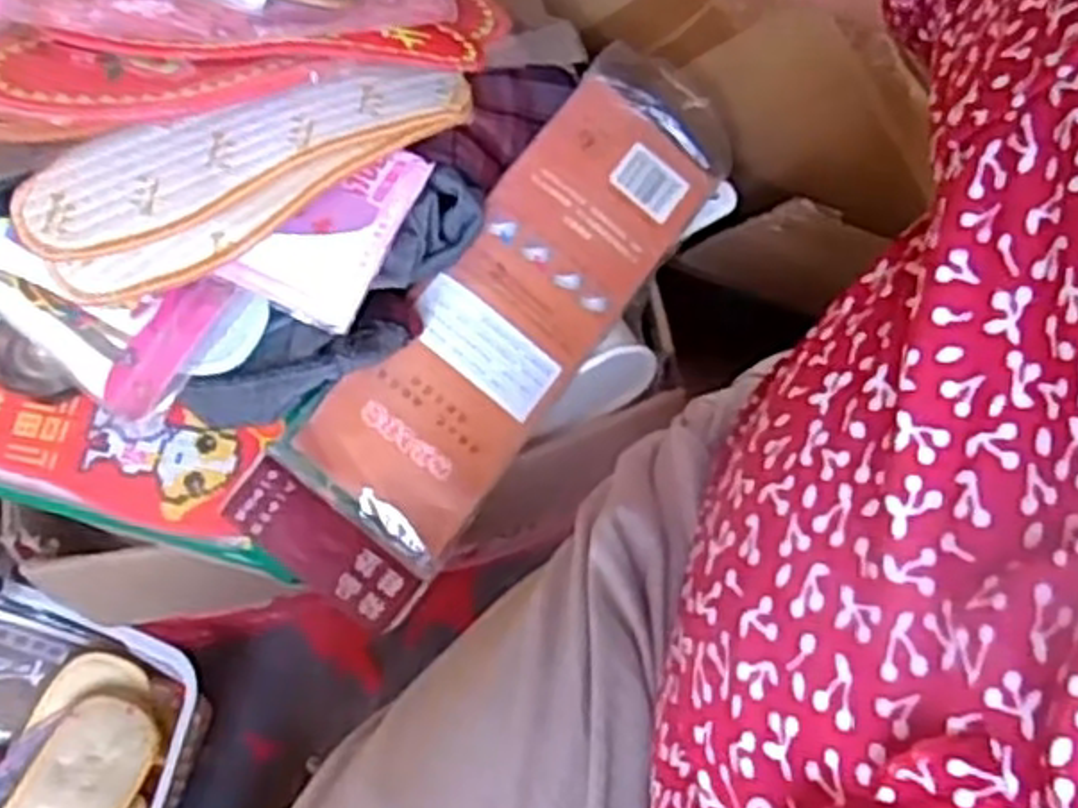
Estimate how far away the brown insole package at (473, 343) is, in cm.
59.7
